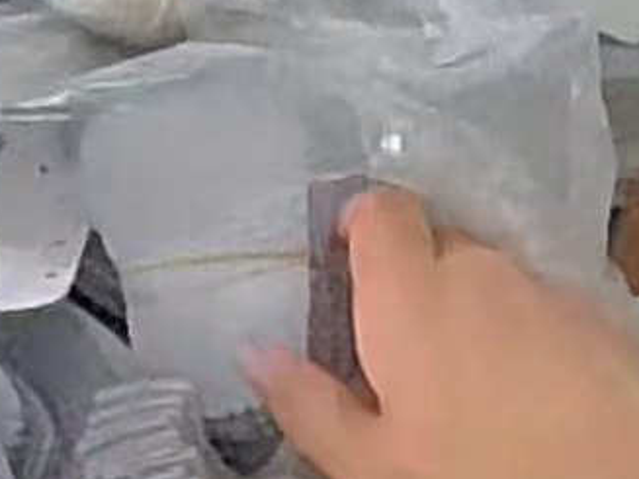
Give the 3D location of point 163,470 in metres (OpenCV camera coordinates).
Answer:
(-0.046, 0.068, 0.444)

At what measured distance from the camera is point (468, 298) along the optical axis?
38.7cm

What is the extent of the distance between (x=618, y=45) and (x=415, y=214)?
16.8 cm

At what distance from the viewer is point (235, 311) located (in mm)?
459

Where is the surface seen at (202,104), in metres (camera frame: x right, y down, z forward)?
(-0.037, -0.043, 0.475)

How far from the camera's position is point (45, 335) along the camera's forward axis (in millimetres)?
499

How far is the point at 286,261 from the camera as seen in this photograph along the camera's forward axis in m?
0.46

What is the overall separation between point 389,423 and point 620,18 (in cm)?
22.7

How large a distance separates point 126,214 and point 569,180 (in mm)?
141

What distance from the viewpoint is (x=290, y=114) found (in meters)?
0.47

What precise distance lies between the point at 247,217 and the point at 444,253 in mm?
79

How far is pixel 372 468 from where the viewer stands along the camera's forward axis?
1.252 ft

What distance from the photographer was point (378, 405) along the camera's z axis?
1.278ft

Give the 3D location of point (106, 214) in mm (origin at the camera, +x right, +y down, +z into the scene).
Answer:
(-68, -8, 483)

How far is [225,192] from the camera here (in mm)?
473

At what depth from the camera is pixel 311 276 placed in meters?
0.46
